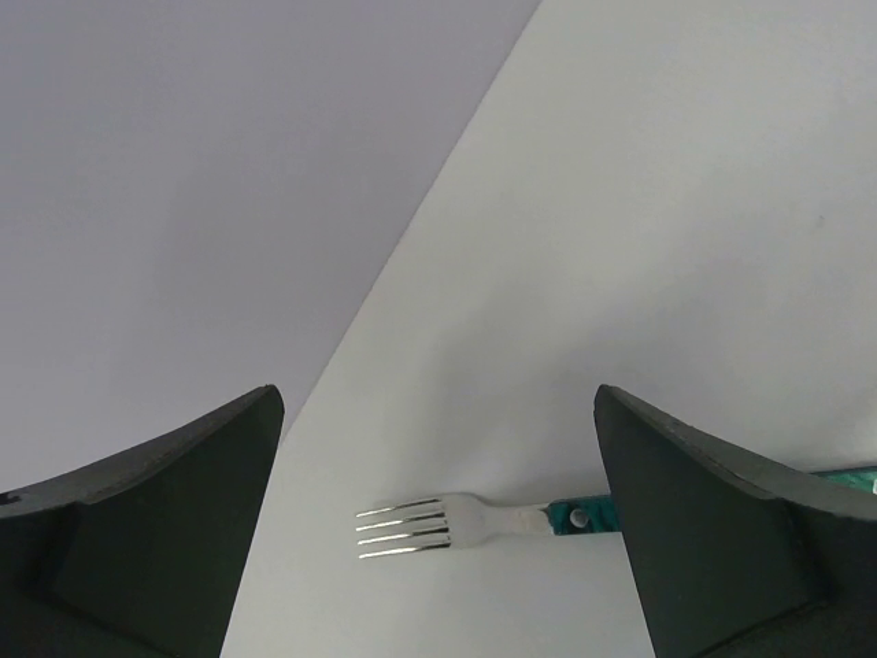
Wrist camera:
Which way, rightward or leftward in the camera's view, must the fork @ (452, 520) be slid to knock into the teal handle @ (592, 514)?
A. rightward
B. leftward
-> A. rightward
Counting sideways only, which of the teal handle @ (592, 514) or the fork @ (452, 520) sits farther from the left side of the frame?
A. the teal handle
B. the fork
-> A. the teal handle
